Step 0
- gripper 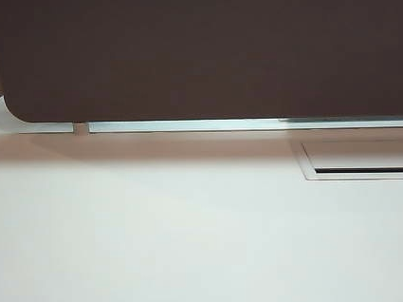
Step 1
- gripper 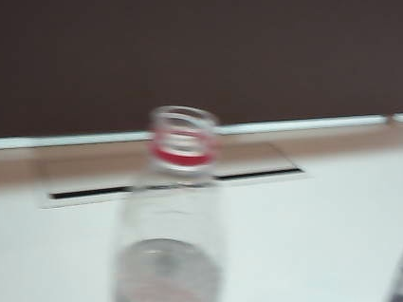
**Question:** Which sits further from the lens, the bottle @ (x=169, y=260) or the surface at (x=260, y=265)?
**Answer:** The surface at (x=260, y=265).

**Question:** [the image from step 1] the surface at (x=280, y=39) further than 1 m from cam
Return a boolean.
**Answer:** False

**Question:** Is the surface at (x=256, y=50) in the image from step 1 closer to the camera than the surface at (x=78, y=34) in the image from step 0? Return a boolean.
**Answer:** False

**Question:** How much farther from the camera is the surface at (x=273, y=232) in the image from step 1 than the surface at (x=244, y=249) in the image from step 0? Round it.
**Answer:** 0.13 m.

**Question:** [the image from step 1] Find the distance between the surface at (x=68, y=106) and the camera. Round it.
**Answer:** About 0.59 m.

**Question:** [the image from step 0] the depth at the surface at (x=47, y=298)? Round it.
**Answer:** About 0.33 m.

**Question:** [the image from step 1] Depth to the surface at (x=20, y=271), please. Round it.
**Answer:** About 0.40 m.

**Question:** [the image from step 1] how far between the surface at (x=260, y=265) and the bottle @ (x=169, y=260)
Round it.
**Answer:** About 0.26 m.

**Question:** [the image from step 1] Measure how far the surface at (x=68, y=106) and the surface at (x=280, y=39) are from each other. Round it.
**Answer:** About 0.33 m.

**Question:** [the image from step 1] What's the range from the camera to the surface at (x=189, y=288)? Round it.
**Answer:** About 0.22 m.

